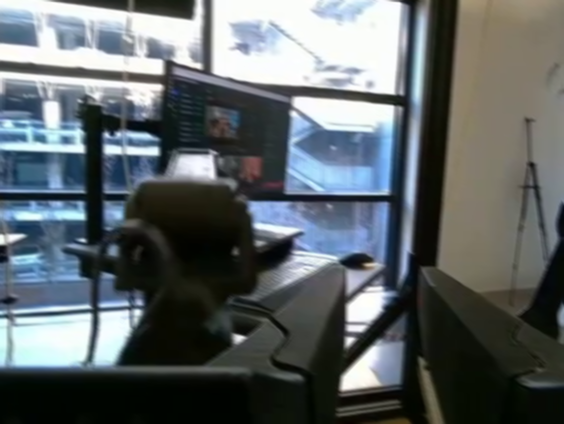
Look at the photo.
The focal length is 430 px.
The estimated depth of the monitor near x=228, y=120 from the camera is 128 centimetres.
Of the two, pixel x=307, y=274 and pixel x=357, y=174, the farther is pixel x=357, y=174.
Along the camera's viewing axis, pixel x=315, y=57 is 344 centimetres out.
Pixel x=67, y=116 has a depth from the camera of 321 centimetres.
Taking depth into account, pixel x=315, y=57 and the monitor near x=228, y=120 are 241 centimetres apart.
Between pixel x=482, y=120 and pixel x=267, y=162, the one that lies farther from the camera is pixel x=482, y=120.
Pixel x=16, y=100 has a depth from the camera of 314 centimetres.
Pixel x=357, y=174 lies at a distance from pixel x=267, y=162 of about 229 centimetres.
